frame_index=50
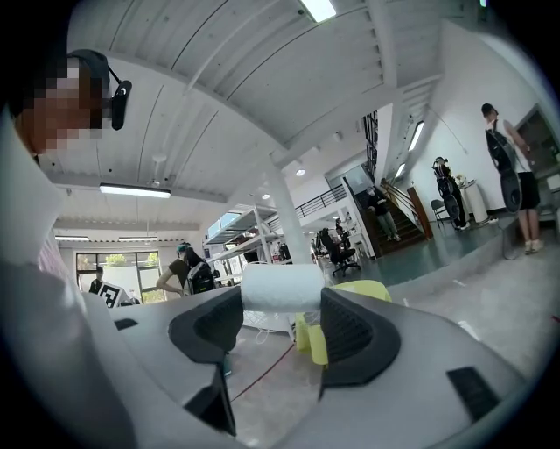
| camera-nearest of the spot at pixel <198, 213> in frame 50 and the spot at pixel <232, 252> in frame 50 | the spot at pixel <232, 252> in frame 50 |
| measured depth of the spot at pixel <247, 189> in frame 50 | 2.8m |
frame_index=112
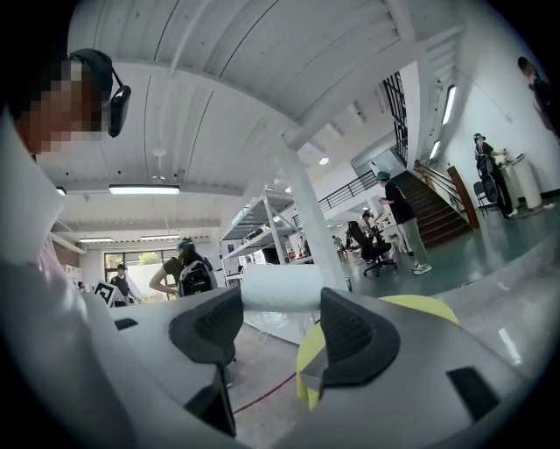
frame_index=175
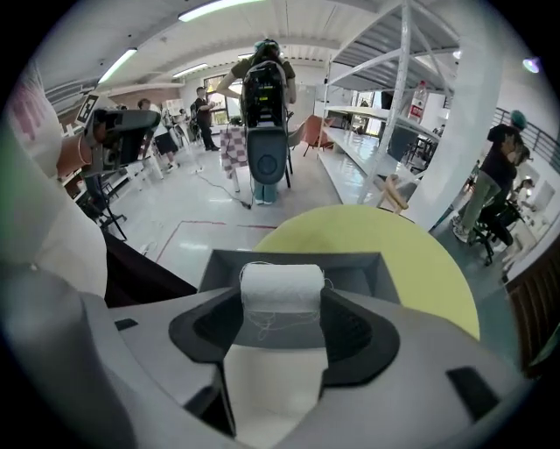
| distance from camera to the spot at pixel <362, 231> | 0.3m |
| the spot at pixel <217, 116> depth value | 3.5m |
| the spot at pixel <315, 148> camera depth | 3.1m |
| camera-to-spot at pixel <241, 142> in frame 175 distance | 1.2m |
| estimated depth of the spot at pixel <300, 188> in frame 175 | 1.8m |
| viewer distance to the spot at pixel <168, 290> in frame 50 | 1.0m |
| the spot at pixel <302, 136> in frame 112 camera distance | 1.8m |
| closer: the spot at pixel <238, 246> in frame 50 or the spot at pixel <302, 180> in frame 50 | the spot at pixel <238, 246> in frame 50 |
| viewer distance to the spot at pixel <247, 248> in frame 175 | 1.1m |
